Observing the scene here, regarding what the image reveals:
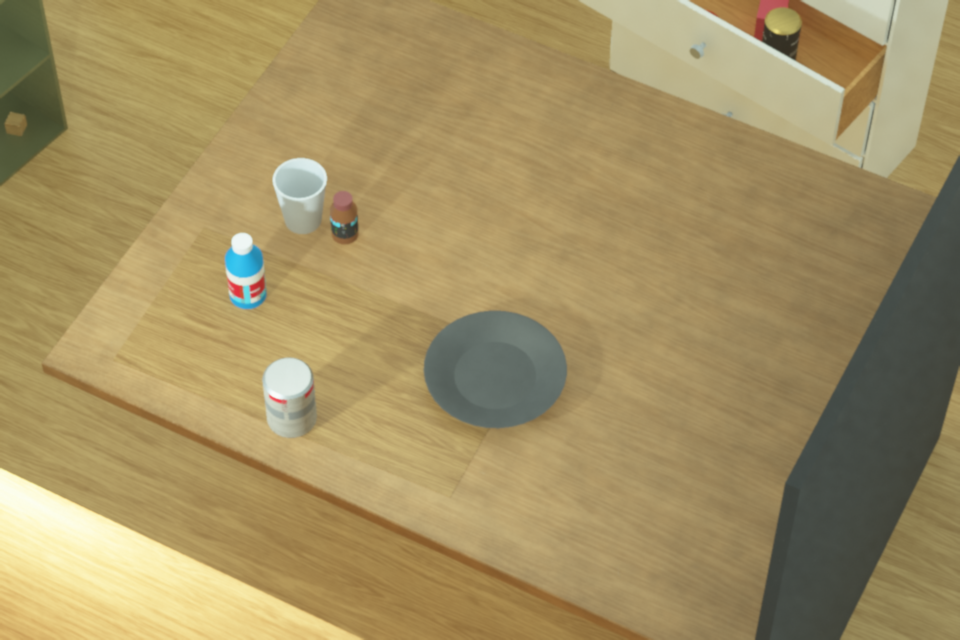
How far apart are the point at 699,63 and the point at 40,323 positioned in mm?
1303

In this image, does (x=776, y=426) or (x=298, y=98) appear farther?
(x=298, y=98)

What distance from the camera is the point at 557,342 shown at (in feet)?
12.34

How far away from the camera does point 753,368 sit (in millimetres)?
3763

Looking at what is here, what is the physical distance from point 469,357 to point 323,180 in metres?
0.37

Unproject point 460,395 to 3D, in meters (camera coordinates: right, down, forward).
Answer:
(-0.029, 0.113, 3.724)

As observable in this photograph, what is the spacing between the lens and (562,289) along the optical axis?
384.9cm

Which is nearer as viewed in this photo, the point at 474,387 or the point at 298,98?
the point at 474,387

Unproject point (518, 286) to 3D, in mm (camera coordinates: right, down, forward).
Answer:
(60, -52, 3852)

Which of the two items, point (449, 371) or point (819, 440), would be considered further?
point (449, 371)

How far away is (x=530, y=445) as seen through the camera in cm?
368.0

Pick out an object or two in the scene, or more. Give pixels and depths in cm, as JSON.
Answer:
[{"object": "bottle", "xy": [344, 218], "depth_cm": 384.7}, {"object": "cup", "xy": [301, 194], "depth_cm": 392.2}]

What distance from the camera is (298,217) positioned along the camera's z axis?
386.7 cm

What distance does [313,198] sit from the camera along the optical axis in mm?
3830

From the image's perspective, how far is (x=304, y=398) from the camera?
11.850 ft

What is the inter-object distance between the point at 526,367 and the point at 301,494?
76.9cm

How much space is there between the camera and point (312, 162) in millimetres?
3865

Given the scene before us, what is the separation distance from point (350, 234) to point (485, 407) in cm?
37.7
